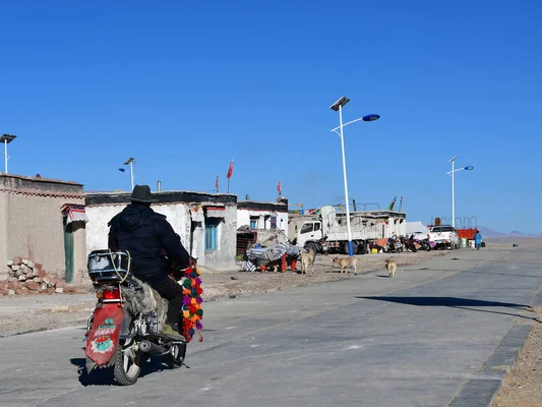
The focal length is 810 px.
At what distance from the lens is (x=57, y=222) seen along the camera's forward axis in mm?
25895

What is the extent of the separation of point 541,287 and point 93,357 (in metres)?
17.7

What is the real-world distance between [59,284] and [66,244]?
2203 millimetres

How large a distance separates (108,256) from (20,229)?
17369 mm

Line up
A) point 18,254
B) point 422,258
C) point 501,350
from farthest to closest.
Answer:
1. point 422,258
2. point 18,254
3. point 501,350

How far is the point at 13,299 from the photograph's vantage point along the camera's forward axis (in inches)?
849

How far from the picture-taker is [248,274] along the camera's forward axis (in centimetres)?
3413

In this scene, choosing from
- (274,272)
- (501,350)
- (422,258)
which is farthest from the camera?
(422,258)

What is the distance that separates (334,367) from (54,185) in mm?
18779

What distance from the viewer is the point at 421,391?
24.5 feet

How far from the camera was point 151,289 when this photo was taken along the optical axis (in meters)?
8.33

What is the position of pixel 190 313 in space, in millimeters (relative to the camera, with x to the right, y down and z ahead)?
(-898, 1234, 9102)

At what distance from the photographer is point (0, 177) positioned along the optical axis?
78.9ft

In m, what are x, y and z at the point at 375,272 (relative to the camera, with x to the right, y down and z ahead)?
(4.39, 2.88, 34.12)

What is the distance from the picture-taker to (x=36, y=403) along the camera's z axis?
7.26 m

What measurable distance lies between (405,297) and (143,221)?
12.0 meters

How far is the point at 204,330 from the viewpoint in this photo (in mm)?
13180

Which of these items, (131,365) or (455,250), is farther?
(455,250)

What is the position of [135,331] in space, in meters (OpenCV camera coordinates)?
(-1.33, 1.25, 7.97)

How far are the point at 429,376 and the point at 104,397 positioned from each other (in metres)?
3.23

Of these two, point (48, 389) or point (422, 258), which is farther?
point (422, 258)

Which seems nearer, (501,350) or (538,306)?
(501,350)

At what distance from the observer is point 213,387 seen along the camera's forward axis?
25.9 ft
